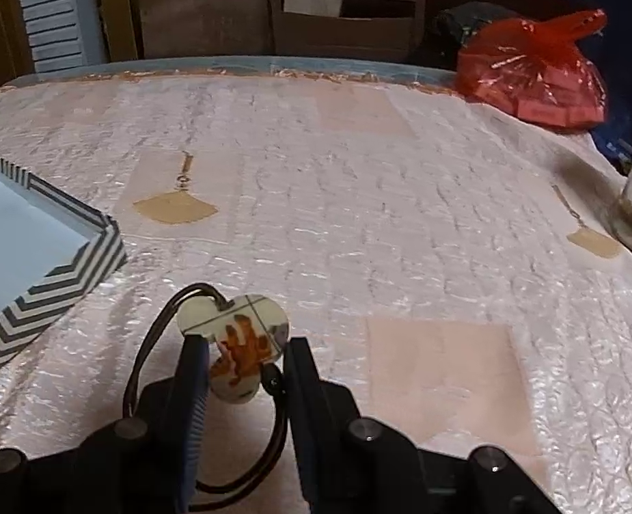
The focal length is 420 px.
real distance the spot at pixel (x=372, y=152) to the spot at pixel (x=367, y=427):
14.3 in
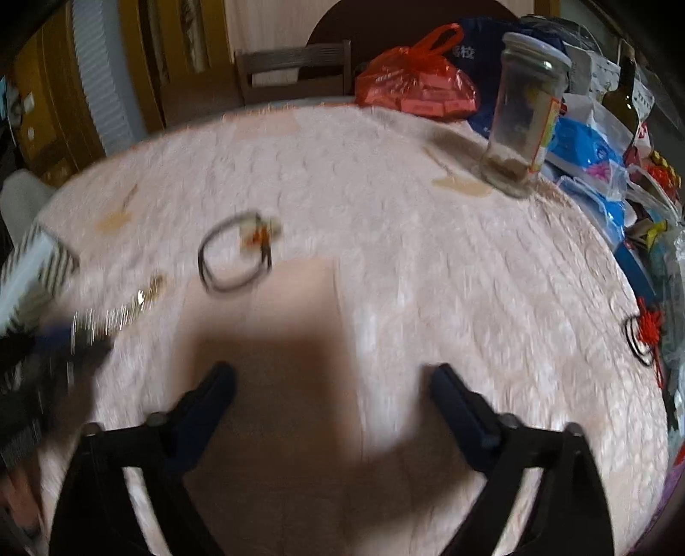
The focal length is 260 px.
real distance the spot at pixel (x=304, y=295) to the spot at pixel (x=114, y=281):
6.6 in
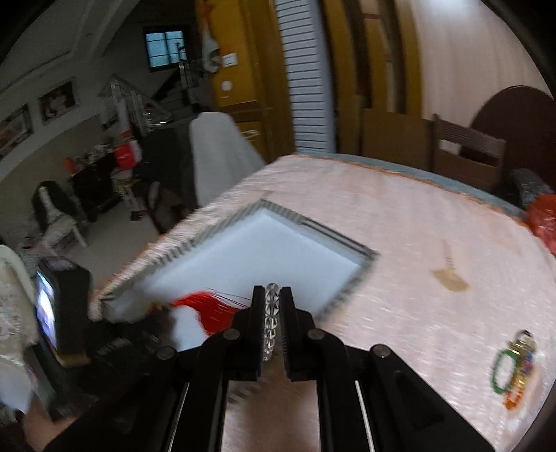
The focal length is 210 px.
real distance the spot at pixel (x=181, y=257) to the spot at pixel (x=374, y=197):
15.4 in
